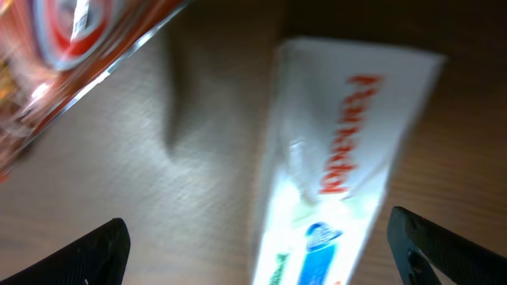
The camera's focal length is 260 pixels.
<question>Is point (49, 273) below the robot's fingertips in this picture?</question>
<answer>yes</answer>
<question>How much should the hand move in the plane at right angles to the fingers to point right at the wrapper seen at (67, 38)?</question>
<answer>5 centimetres to the left; 7 centimetres up</answer>
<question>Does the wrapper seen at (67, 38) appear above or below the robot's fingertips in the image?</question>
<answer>above</answer>
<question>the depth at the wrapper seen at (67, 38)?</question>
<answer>7 centimetres</answer>
